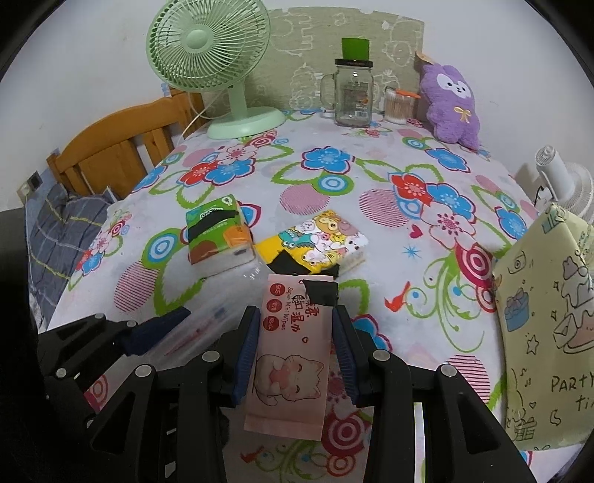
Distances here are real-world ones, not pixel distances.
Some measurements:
how far between pixel x=280, y=272 and pixel x=165, y=389
Reply in plain English.
Estimated: 10.4 cm.
If I'm looking through this camera, how far away is pixel x=307, y=385? Reply in plain English.
Pixel x=307, y=385 sits about 9.6 cm away.
So how far away from us is pixel x=219, y=144 in this picture? Reply in plain English.
Depth: 36.9 cm.
Camera-to-pixel x=280, y=272 range? Reply in plain English.
It's roughly 15.1 cm from the lens.
How far is pixel x=165, y=389 from where the picture was taken? Reply in plain English.
Its depth is about 6.0 cm.
What's the distance to pixel x=393, y=284 from the camera position? Reply in plain English.
Looks like 16.5 cm.
For pixel x=237, y=209 and pixel x=437, y=348, which is farther from the camera? Reply in plain English.
Pixel x=237, y=209 sits farther back.
